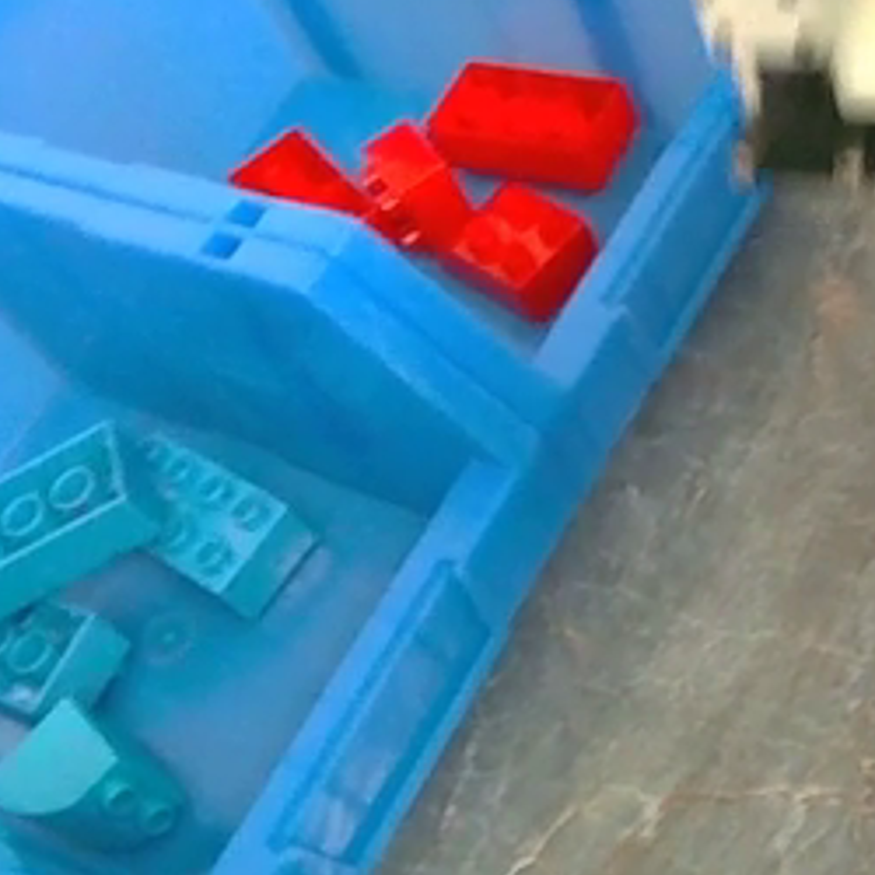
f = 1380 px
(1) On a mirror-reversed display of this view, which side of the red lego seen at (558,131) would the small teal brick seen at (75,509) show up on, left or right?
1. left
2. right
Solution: 2
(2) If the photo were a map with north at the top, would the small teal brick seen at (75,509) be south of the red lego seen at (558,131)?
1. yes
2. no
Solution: 1
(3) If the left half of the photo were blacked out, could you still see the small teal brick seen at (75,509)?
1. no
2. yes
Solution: 1
